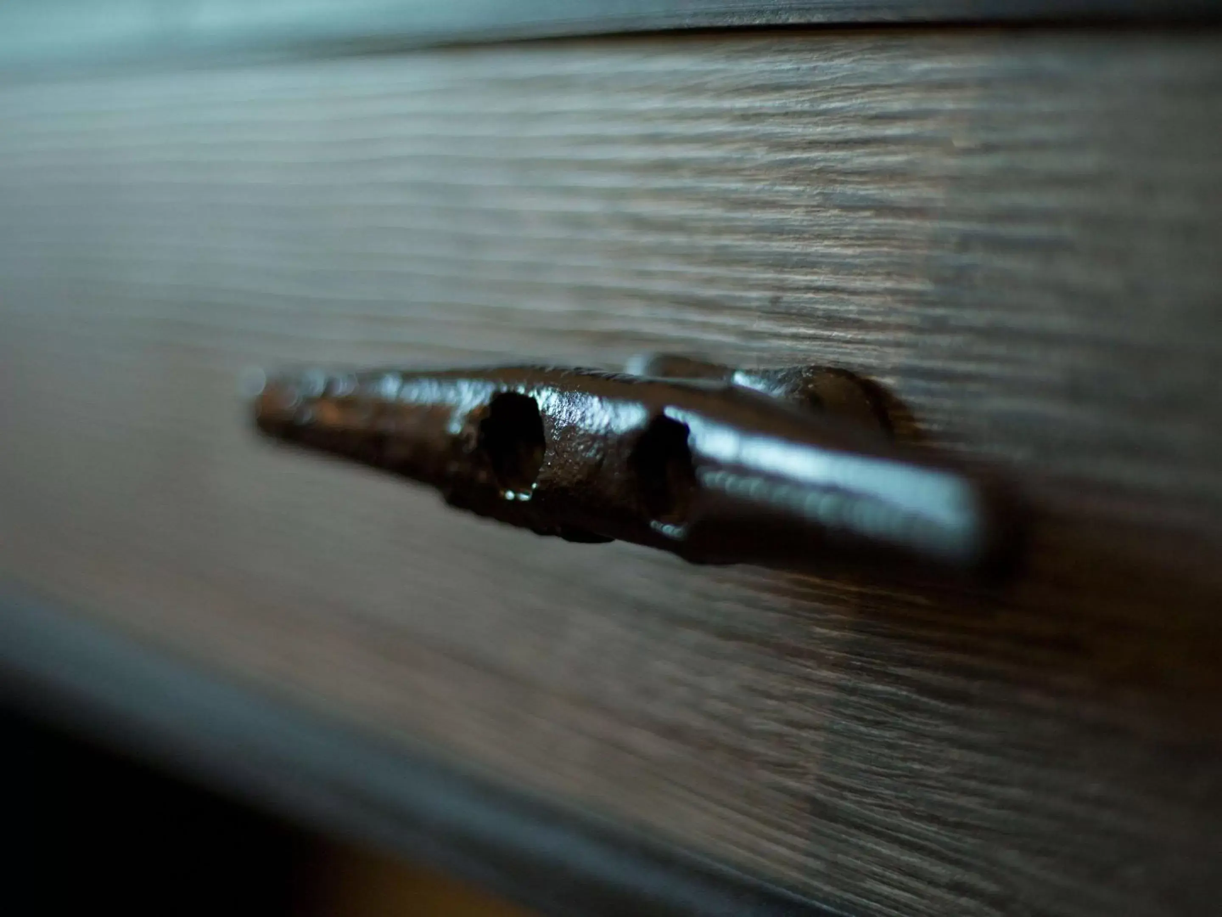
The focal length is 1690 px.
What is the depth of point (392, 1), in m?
0.234
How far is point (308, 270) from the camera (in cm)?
25.2
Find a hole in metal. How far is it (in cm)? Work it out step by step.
Location: (514, 442)
Edge pixels: (508, 392), (518, 498)
Size in pixels = √((518 - 508)² + (498 - 392)²) = 106 px
Physical size ≈ 1.2 cm
Distance = focal length × physical size / size in pixels = 1690 × 1.2 / 106 = 19.1 cm
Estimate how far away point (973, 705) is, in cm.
18.1
